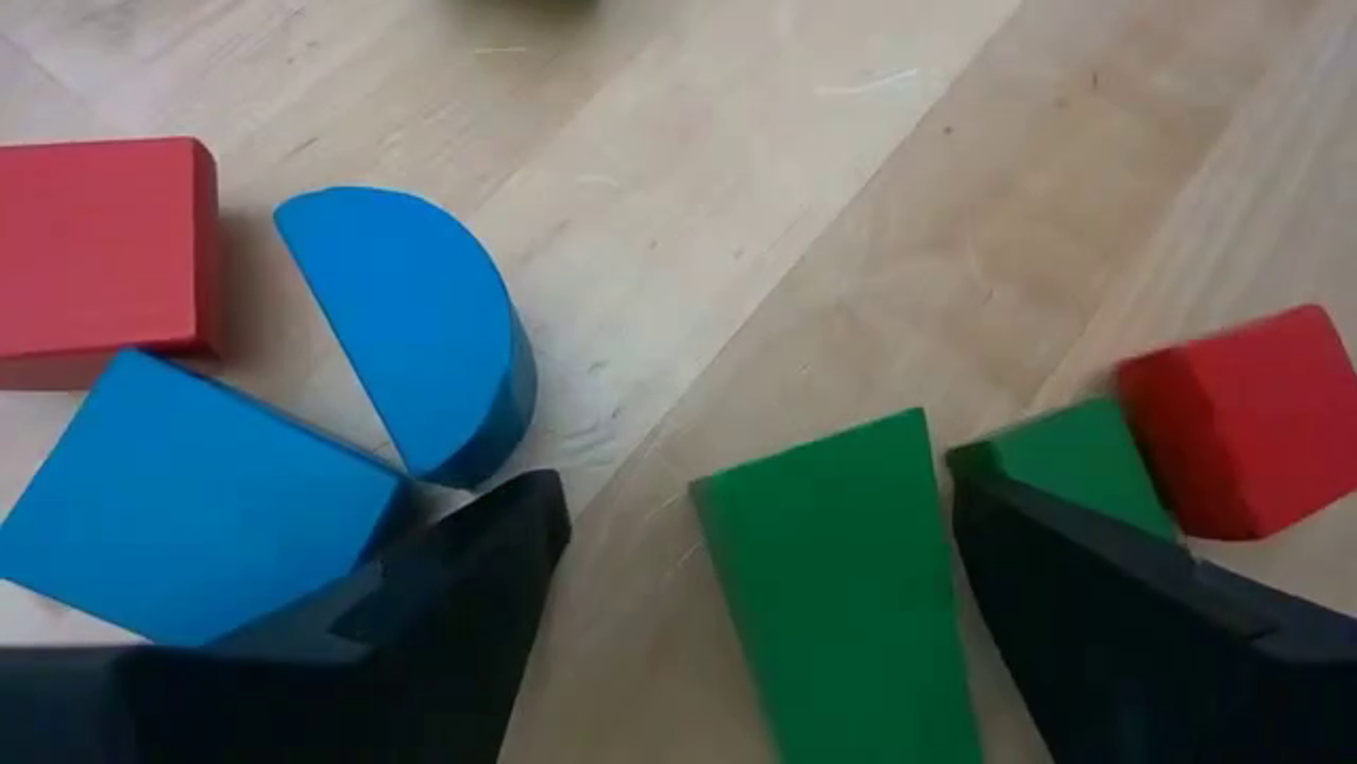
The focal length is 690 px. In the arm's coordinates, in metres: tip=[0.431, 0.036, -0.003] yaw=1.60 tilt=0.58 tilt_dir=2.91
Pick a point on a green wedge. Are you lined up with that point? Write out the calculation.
Green wedge: pixel (851, 584)
Where the gripper would land: (747, 508)
Error right in the picture ≈ 0.008 m
Error up in the picture ≈ -0.010 m
Picture right, in the arm's axes = (cos(yaw), sin(yaw)) = (cos(1.60), sin(1.60)) = (-0.029, 1.000)
Picture up, in the arm's axes = (-sin(yaw), cos(yaw)) = (-1.000, -0.029)
Move = error right * picture right + error up * picture up = 0.008 * (-0.029, 1.000) + (-0.010) * (-1.000, -0.029) = (0.010, 0.008) m
New position = tip + move = (0.431, 0.036) + (0.010, 0.008) = (0.441, 0.044) m
Distance to move = sqrt(0.010^2 + 0.008^2) = 0.013 m
Lined up (within 0.02 m)? 0.013 < 0.02, so yes
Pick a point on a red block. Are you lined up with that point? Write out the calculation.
Red block: pixel (1249, 417)
Where the gripper would land: (747, 508)
Error right in the picture ≈ 0.073 m
Error up in the picture ≈ 0.013 m
Picture right, in the arm's axes = (cos(yaw), sin(yaw)) = (cos(1.60), sin(1.60)) = (-0.029, 1.000)
Picture up, in the arm's axes = (-sin(yaw), cos(yaw)) = (-1.000, -0.029)
Move = error right * picture right + error up * picture up = 0.073 * (-0.029, 1.000) + 0.013 * (-1.000, -0.029) = (-0.015, 0.073) m
New position = tip + move = (0.431, 0.036) + (-0.015, 0.073) = (0.416, 0.109) m
Distance to move = sqrt((-0.015)^2 + 0.073^2) = 0.075 m
Lined up (within 0.02 m)? 0.075 >= 0.02, so no
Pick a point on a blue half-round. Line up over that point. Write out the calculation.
Blue half-round: pixel (414, 319)
Where the gripper would land: (747, 508)
Error right in the picture ≈ -0.046 m
Error up in the picture ≈ 0.021 m
Picture right, in the arm's axes = (cos(yaw), sin(yaw)) = (cos(1.60), sin(1.60)) = (-0.029, 1.000)
Picture up, in the arm's axes = (-sin(yaw), cos(yaw)) = (-1.000, -0.029)
Move = error right * picture right + error up * picture up = -0.046 * (-0.029, 1.000) + 0.021 * (-1.000, -0.029) = (-0.020, -0.047) m
New position = tip + move = (0.431, 0.036) + (-0.020, -0.047) = (0.411, -0.011) m
Distance to move = sqrt((-0.020)^2 + (-0.047)^2) = 0.051 m
Lined up before moving (within 0.02 m)? 0.051 >= 0.02, so no
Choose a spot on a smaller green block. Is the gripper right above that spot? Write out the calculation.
Smaller green block: pixel (1071, 459)
Where the gripper would land: (747, 508)
Error right in the picture ≈ 0.046 m
Error up in the picture ≈ 0.007 m
Picture right, in the arm's axes = (cos(yaw), sin(yaw)) = (cos(1.60), sin(1.60)) = (-0.029, 1.000)
Picture up, in the arm's axes = (-sin(yaw), cos(yaw)) = (-1.000, -0.029)
Move = error right * picture right + error up * picture up = 0.046 * (-0.029, 1.000) + 0.007 * (-1.000, -0.029) = (-0.008, 0.046) m
New position = tip + move = (0.431, 0.036) + (-0.008, 0.046) = (0.423, 0.082) m
Distance to move = sqrt((-0.008)^2 + 0.046^2) = 0.047 m
Lined up (within 0.02 m)? 0.047 >= 0.02, so no
